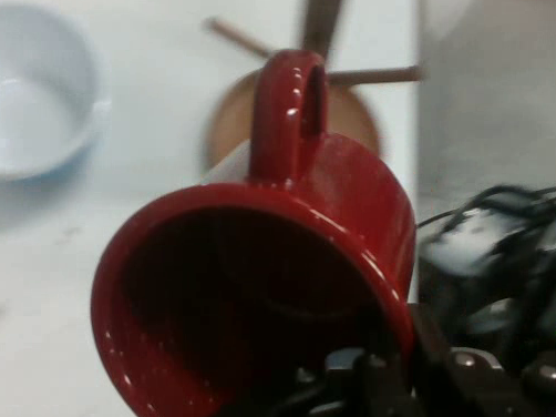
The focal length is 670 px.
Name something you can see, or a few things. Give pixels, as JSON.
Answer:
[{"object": "mug", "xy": [256, 299]}]

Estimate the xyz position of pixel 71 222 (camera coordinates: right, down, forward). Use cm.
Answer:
(-16.9, 1.1, 55.3)

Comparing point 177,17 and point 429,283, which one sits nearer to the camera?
point 177,17

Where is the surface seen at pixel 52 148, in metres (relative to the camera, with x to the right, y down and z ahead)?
(-0.187, -0.050, 0.562)

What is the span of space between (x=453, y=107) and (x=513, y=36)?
0.201 m

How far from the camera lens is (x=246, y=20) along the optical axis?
2.051 feet

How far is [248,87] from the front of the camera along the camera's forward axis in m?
0.589

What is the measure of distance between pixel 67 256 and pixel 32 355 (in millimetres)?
80

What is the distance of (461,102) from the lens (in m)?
1.276

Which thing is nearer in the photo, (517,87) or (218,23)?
(218,23)

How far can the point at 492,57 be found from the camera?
1306mm

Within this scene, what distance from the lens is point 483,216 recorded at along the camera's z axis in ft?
3.484

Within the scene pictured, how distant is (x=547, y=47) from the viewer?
4.323 feet

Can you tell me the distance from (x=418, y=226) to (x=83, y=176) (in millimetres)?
759

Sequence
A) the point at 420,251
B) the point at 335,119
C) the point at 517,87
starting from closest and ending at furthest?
the point at 335,119, the point at 420,251, the point at 517,87

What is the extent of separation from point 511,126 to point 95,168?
3.027ft

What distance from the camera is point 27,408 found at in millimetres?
506

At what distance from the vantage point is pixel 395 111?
60.9 centimetres
